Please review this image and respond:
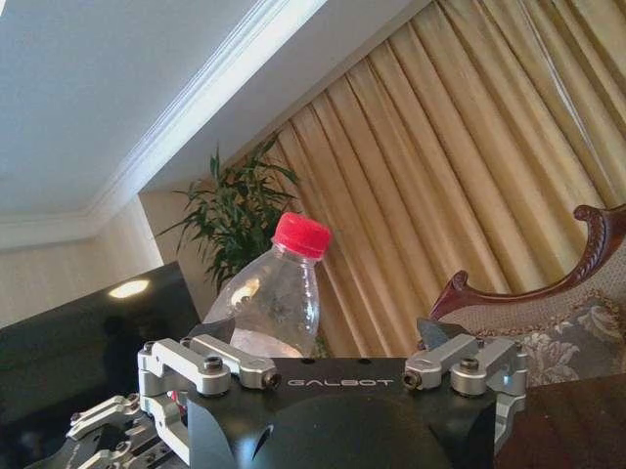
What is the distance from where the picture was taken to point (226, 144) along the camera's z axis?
2.73 m

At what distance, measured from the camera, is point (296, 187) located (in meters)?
2.94

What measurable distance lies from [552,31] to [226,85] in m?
1.71

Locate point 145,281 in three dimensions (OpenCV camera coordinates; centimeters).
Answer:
(-103.3, 28.4, 242.3)

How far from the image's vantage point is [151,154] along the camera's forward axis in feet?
8.61

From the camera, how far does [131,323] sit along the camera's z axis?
2283mm

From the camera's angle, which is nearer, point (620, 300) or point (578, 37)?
point (620, 300)

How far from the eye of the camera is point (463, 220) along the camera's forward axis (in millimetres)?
2261

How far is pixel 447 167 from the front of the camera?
227.2cm

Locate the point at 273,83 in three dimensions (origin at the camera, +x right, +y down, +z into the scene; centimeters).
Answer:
(-20.3, -90.2, 223.7)

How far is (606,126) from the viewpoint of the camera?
1813mm

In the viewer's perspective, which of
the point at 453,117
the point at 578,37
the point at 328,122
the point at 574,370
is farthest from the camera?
the point at 328,122

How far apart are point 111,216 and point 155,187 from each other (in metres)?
0.48

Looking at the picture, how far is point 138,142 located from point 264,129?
0.86 metres

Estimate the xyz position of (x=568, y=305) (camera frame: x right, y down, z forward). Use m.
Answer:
(0.993, 0.260, 1.444)

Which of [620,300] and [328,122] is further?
[328,122]

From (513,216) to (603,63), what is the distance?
32.26 inches

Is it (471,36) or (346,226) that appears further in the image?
(346,226)

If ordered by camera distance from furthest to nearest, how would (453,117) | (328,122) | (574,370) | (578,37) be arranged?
(328,122) > (453,117) > (578,37) > (574,370)

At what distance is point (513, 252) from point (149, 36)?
2159 millimetres

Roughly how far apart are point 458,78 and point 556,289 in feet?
4.24

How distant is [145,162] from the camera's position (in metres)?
2.65

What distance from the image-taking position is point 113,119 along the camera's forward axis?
2177 millimetres
